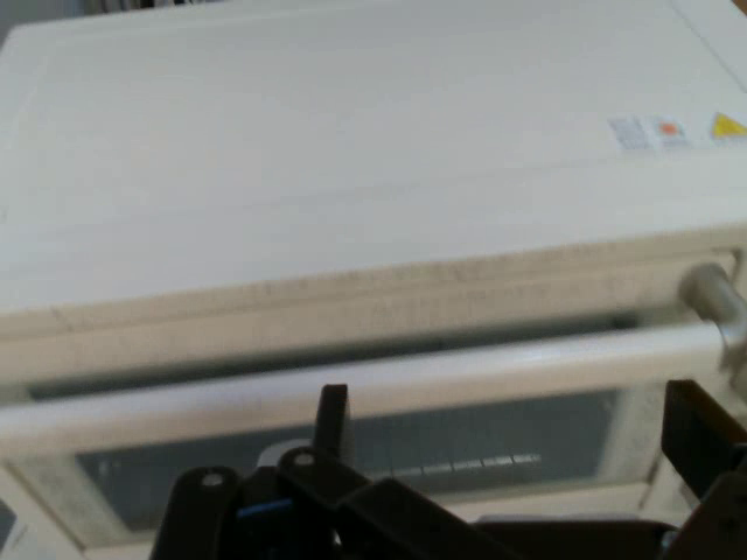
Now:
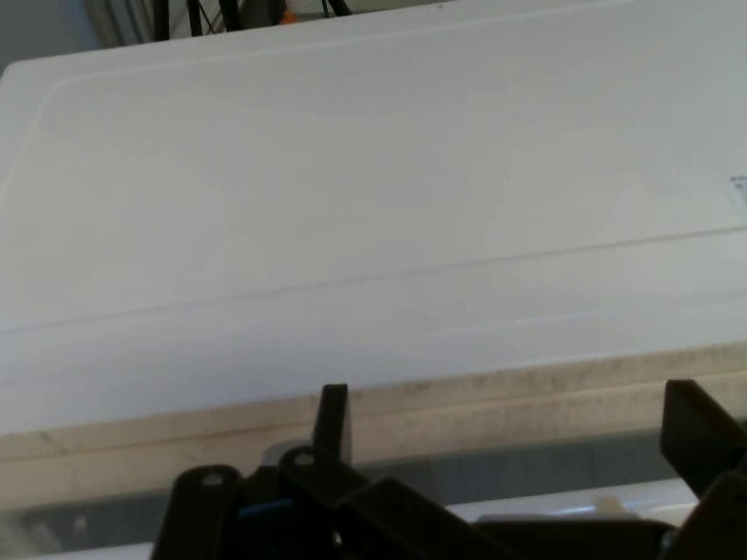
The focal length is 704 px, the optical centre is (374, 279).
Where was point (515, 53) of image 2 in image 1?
[451, 21]
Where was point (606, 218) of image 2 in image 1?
[509, 152]
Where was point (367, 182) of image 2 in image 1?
[318, 124]
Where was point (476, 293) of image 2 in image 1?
[400, 207]
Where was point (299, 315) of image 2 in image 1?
[257, 224]
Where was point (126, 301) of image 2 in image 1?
[115, 215]
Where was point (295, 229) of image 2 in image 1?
[256, 160]
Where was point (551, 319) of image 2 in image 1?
[456, 225]
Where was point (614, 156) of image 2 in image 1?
[522, 104]
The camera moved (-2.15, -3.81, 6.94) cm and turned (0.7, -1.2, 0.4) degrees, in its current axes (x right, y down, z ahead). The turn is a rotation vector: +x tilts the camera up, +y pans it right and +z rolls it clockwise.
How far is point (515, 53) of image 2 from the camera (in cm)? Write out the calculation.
Same point in image 1: (451, 21)
Lens distortion: small
With the camera's turn undone = (451, 21) rotated by (-0.7, 1.2, -0.4) degrees = (464, 30)
Disparity in x = 464 − 515 = -51 px
Pixels from centre = 464 − 374 = 90 px
Depth = (focal length × move right − pixels from centre × move ahead) ÷ disparity = (704 × (-2.15) − 90 × 6.94) ÷ (-51) = (-1513.6 − 624.6) ÷ (-51) = -2138.2 ÷ (-51) = 41.9 cm
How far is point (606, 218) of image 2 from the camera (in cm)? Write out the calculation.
Same point in image 1: (509, 152)
Lens distortion: small
With the camera's turn undone = (509, 152) rotated by (-0.7, 1.2, -0.4) degrees = (523, 159)
Disparity in x = 523 − 606 = -83 px
Pixels from centre = 523 − 374 = 149 px
Depth = (focal length × move right − pixels from centre × move ahead) ÷ disparity = (704 × (-2.15) − 149 × 6.94) ÷ (-83) = (-1513.6 − 1034.06) ÷ (-83) = -2547.66 ÷ (-83) = 30.7 cm
